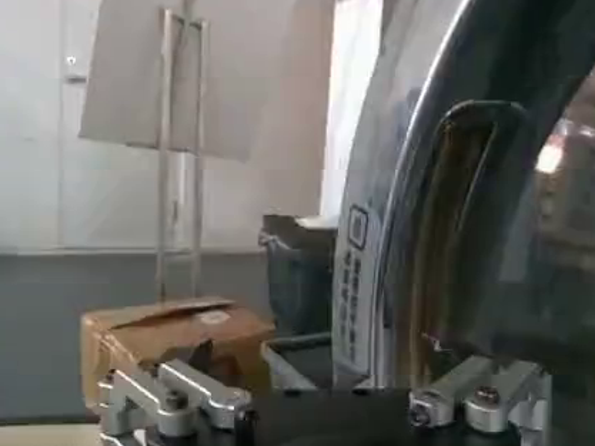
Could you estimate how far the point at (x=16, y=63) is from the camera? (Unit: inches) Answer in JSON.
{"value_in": 103.6}
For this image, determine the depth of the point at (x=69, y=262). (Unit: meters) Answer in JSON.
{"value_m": 2.647}
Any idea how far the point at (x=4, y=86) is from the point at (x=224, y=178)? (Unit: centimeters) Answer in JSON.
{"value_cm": 131.9}
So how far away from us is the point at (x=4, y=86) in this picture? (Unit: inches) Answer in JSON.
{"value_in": 103.1}
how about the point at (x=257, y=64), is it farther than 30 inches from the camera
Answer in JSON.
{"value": true}
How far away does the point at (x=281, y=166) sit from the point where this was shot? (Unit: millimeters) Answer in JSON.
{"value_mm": 3159}
